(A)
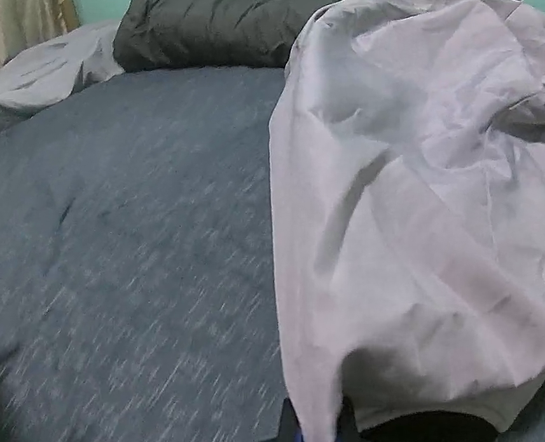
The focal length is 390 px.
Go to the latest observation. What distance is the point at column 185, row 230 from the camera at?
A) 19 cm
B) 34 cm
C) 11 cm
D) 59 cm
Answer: B)
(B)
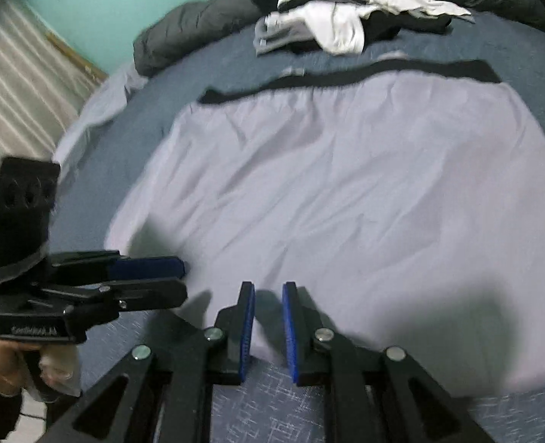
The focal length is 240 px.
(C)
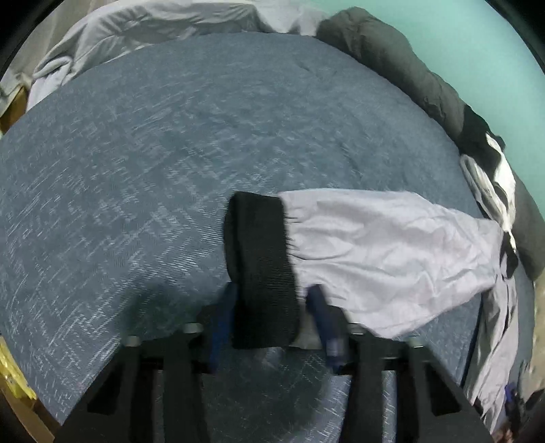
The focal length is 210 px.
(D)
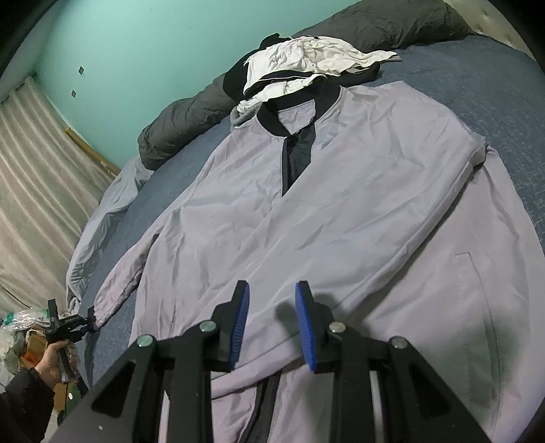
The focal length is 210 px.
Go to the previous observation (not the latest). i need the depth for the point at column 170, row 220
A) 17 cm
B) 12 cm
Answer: B)
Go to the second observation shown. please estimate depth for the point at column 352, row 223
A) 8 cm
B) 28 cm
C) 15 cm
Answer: C)
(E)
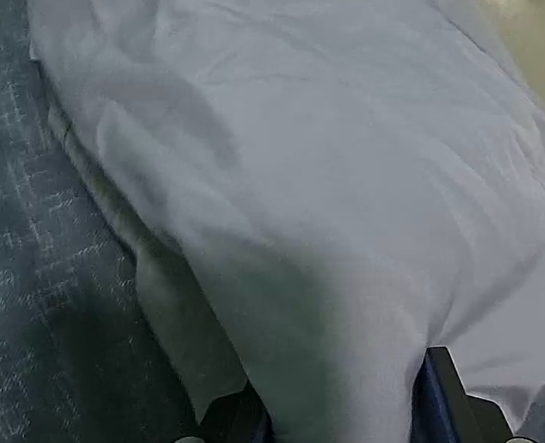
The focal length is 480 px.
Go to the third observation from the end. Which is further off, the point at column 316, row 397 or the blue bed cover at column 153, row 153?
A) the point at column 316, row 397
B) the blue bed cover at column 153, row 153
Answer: B)
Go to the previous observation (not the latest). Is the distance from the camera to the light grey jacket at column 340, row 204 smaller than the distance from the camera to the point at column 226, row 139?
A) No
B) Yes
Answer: B)
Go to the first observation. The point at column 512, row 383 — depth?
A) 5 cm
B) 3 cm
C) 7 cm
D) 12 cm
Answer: D)
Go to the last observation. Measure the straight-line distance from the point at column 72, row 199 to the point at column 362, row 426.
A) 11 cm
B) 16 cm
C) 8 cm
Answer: B)
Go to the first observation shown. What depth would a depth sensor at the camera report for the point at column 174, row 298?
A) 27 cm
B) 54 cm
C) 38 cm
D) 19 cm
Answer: A)
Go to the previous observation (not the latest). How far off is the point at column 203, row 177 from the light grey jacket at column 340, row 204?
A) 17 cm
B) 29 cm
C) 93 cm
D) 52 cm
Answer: B)
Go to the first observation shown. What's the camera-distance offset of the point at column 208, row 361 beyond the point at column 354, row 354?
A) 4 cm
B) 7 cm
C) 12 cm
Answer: C)
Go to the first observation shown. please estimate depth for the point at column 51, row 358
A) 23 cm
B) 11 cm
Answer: A)
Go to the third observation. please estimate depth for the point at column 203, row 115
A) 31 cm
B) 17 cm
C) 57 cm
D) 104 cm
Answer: B)
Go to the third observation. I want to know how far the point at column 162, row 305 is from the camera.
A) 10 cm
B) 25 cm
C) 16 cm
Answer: A)
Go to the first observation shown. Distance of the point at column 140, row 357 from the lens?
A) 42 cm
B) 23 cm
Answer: B)
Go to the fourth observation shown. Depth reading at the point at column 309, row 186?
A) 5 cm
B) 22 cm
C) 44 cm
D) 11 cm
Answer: B)
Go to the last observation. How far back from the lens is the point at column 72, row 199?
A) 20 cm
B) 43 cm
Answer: A)
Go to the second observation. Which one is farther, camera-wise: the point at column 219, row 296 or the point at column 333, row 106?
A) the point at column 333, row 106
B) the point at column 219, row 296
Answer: A)
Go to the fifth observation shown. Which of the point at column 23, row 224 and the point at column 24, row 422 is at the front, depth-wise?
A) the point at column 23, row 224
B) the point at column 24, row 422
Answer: B)
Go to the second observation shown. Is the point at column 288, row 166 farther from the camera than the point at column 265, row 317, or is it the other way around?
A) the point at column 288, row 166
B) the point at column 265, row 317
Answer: A)
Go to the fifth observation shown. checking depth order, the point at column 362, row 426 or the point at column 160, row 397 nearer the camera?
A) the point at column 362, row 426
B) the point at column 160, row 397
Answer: A)
